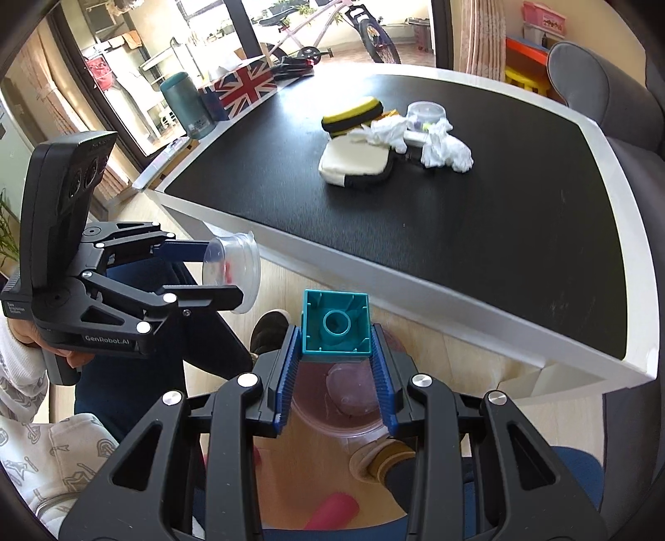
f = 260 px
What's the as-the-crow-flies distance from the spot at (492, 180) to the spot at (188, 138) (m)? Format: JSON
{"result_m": 0.513}
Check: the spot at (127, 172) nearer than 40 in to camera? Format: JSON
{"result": false}
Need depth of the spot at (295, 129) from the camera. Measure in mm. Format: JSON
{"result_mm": 343}
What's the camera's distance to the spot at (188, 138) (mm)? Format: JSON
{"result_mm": 397}
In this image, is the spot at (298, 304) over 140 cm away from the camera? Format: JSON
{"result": false}
